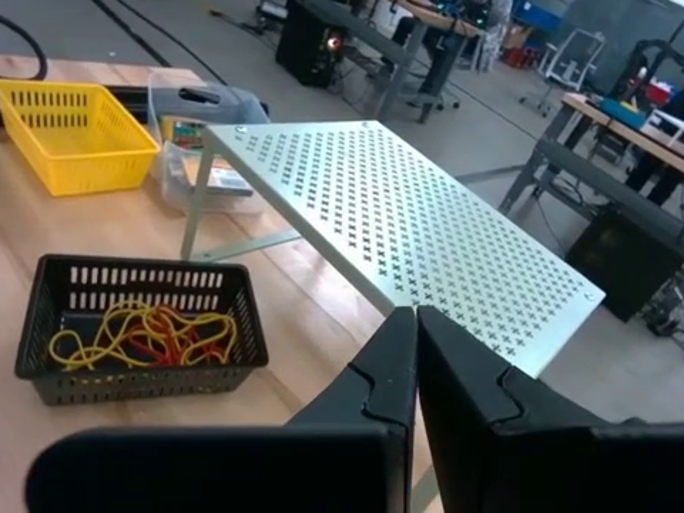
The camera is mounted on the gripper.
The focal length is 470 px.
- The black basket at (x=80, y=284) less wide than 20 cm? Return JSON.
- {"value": true}
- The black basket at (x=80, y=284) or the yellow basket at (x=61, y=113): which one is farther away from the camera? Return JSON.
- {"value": "yellow basket"}
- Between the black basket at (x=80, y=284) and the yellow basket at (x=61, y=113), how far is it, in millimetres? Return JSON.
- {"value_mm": 297}
